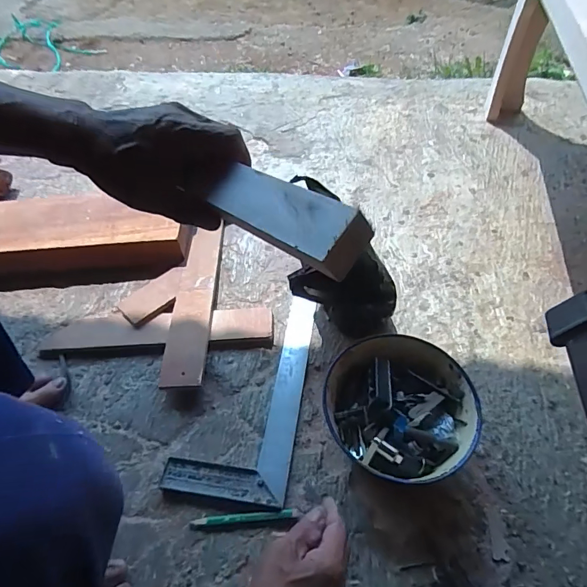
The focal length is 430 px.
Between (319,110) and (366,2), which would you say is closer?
(319,110)

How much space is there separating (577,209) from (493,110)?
38.3 cm

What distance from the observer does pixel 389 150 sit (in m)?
1.02

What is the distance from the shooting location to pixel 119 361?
0.67 meters

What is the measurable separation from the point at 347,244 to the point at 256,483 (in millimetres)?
395

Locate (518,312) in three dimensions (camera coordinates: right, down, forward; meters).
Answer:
(0.365, 0.031, 0.695)

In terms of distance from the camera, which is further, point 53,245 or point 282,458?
point 53,245

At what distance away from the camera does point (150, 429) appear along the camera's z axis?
0.60m

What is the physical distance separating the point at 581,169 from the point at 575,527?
0.76 meters

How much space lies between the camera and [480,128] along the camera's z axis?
1.07 m

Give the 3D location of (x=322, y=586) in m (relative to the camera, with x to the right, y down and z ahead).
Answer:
(0.025, 0.253, 0.371)

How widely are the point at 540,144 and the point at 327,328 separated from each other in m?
0.74

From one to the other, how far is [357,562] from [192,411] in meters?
0.29

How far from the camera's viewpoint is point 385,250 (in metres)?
0.81

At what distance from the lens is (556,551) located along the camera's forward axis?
0.48m

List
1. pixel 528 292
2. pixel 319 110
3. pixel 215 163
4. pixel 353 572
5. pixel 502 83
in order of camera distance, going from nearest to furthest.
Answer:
pixel 215 163 < pixel 353 572 < pixel 528 292 < pixel 502 83 < pixel 319 110

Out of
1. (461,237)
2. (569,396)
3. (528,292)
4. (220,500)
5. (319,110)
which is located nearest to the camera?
(220,500)

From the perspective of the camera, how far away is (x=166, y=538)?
508 millimetres

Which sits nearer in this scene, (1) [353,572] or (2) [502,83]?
(1) [353,572]

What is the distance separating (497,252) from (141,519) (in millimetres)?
712

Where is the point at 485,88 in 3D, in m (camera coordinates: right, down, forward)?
(0.529, -0.565, 1.183)

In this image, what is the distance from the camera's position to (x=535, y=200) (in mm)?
874

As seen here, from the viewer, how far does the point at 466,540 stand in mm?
487
